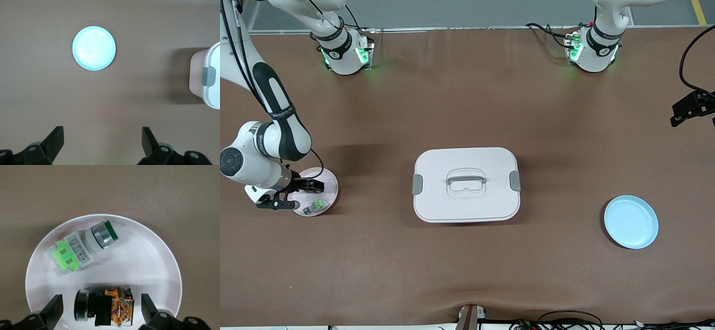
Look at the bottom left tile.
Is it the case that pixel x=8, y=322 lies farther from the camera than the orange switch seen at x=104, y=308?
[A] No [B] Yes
A
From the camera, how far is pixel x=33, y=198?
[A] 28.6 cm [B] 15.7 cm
B
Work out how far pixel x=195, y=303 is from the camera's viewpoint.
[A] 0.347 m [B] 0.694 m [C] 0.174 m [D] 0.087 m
C
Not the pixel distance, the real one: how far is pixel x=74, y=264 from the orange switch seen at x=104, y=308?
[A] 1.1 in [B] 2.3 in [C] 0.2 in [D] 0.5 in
B
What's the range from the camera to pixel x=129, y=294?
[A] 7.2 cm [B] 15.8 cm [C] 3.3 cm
B
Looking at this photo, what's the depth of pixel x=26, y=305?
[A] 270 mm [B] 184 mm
B
